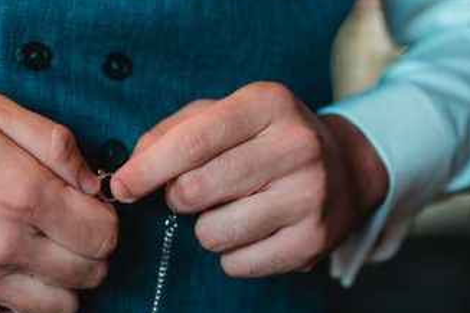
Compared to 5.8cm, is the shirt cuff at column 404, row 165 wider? yes
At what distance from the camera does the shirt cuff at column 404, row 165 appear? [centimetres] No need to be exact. 82cm
